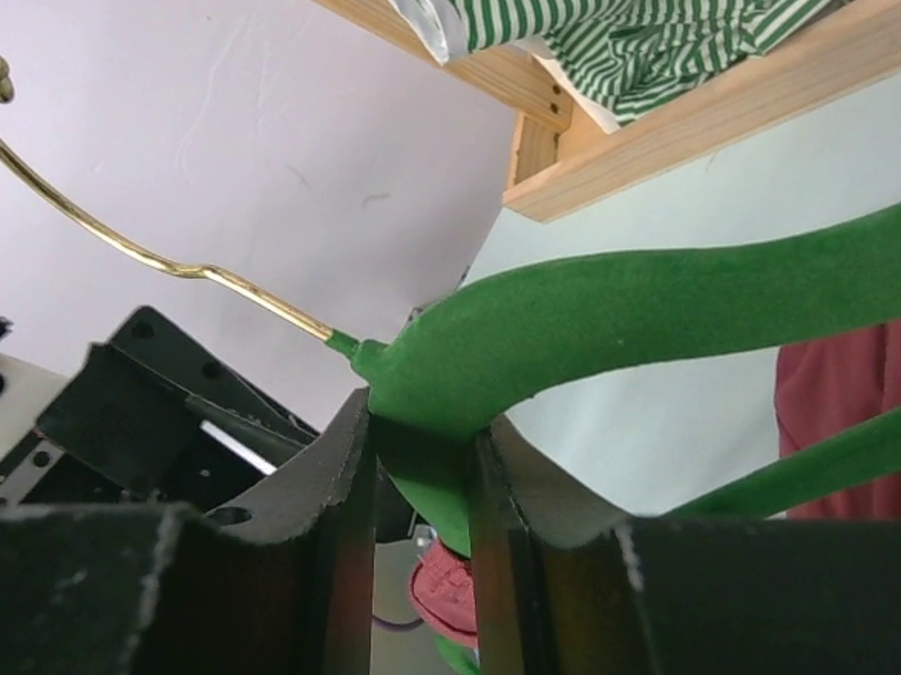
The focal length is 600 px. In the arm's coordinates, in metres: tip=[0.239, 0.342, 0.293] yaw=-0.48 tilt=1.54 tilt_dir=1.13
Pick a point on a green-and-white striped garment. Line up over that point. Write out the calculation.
Green-and-white striped garment: pixel (705, 25)
Spot straight below the gripper: right of the image
Gap right in the image ≈ 0.043 m, after correcting for the viewing angle (in raw pixels, the point is left of the landing spot)
Gap up in the image ≈ 0.308 m
Image right, in the arm's axes = (cos(yaw), sin(yaw)) = (cos(-0.48), sin(-0.48)) = (0.887, -0.462)
Image up, in the arm's axes = (-sin(yaw), cos(yaw)) = (0.462, 0.887)
Move = gap right × image right + gap up × image up = 0.043 × (0.887, -0.462) + 0.308 × (0.462, 0.887) = (0.180, 0.253) m
Target = tip + move = (0.239, 0.342) + (0.180, 0.253) = (0.419, 0.595) m
Distance to move = √(0.180² + 0.253²) = 0.310 m
Lined up to begin with (within 0.02 m)? 0.310 ≥ 0.02, so no
